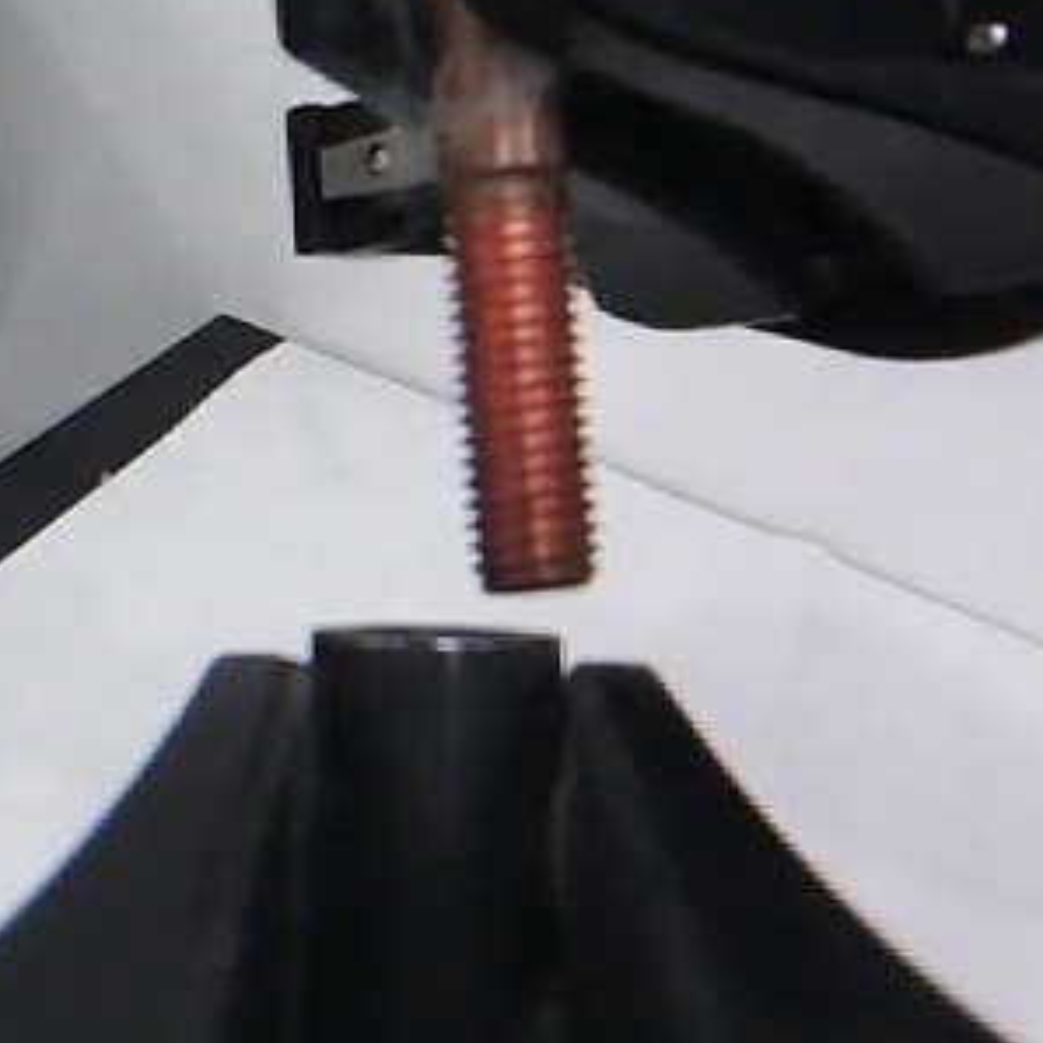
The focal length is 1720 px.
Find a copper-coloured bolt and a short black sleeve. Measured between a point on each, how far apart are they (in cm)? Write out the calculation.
Copper-coloured bolt: at (516, 369), depth ≈ 11.8 cm
Short black sleeve: at (432, 964), depth ≈ 10.2 cm
Difference in the image plane ≈ 3.5 cm
Depth difference = 11.8 − 10.2 = 1.6 cm
Total distance = √(difference in the image plane² + depth difference²) = √(3.5² + 1.6²) = 3.8 cm
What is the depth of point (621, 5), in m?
0.119
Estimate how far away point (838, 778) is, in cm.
62.7
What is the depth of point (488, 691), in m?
0.106
